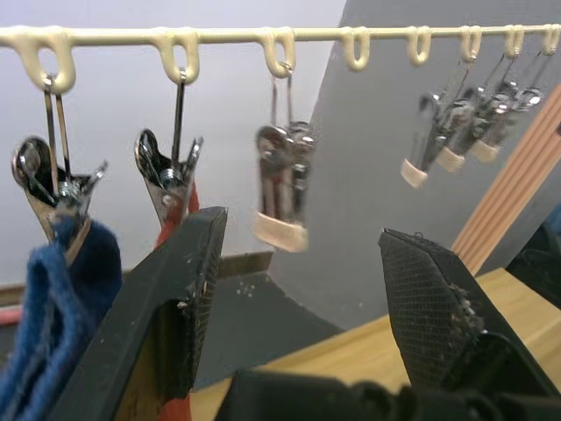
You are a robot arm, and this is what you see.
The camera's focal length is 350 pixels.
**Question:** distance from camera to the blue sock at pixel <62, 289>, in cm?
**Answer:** The blue sock at pixel <62, 289> sits about 10.2 centimetres away.

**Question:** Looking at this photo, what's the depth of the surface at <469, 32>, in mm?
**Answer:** I'd say 164 millimetres.

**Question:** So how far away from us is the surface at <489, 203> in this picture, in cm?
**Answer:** I'd say 45.5 centimetres.

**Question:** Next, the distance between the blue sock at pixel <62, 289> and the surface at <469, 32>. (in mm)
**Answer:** 202 millimetres

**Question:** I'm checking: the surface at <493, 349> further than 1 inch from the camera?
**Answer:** yes

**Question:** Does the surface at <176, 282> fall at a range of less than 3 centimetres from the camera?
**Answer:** no

